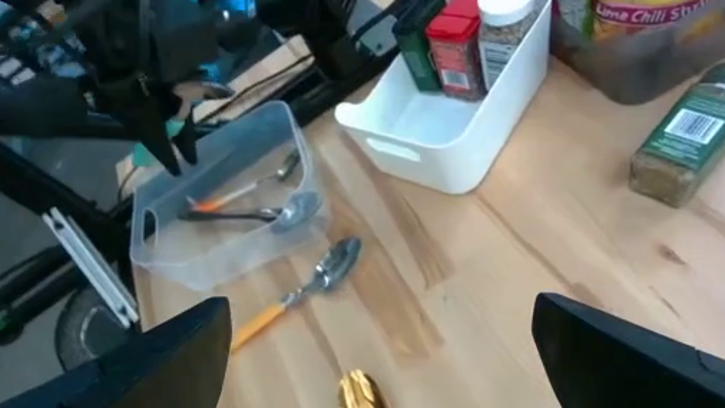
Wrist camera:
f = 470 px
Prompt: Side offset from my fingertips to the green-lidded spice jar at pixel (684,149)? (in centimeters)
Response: Right 22.7 cm

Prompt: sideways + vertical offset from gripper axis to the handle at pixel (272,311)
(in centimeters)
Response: Left 8.3 cm and down 16.4 cm

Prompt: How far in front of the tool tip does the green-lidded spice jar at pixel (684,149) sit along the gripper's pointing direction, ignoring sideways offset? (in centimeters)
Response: Roughly 23.5 cm

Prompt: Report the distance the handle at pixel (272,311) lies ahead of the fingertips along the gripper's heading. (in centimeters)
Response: Roughly 29.9 cm

